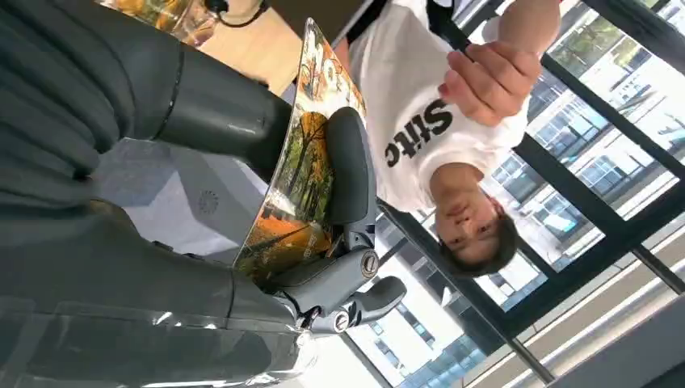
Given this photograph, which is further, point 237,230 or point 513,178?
point 513,178

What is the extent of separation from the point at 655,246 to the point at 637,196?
633 millimetres

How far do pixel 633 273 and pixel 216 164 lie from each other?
3.809 meters

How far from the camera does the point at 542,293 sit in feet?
10.116

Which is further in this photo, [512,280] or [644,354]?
[512,280]

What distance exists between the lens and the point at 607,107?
9.308 ft

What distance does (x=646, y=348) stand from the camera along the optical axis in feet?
8.610

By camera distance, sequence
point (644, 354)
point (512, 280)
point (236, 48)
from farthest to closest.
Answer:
1. point (512, 280)
2. point (644, 354)
3. point (236, 48)

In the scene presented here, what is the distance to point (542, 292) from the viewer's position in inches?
121.39

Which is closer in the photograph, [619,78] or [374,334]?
[619,78]

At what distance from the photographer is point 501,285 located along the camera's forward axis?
3318 mm

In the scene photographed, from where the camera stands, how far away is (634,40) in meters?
2.694

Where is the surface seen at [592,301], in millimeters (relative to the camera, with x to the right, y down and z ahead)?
(2431, 1024, 3378)

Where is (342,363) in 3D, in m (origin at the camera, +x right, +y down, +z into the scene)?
(-0.016, 1.760, 3.668)

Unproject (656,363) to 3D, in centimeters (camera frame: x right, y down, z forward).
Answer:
(233.6, 124.8, 259.2)

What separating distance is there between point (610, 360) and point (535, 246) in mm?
1007

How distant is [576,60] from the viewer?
114.98 inches

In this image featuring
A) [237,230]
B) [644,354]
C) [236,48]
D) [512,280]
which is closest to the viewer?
[236,48]

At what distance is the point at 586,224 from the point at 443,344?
5.883ft

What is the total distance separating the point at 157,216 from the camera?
2057mm

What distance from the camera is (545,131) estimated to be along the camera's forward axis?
120.64 inches

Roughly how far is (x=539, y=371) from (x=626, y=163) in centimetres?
198.2

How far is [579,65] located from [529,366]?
2.726m
